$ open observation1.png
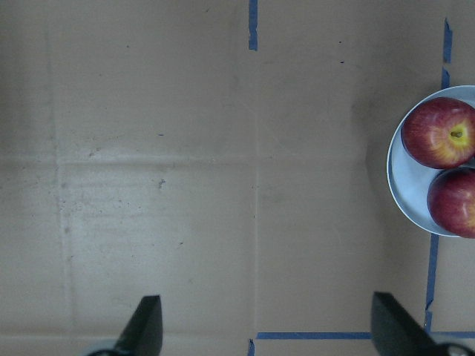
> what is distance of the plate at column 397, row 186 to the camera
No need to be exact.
43 cm
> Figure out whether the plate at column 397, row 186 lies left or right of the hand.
right
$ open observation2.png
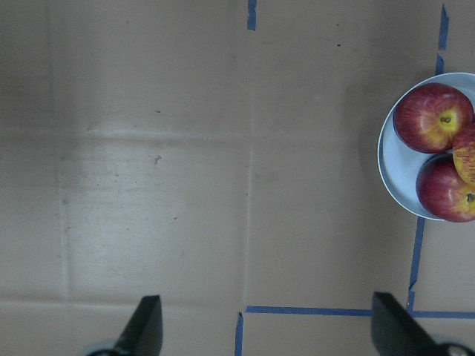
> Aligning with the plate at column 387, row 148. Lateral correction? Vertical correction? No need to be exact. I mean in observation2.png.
right 17 cm and up 7 cm
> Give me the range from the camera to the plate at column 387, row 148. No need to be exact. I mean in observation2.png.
43 cm
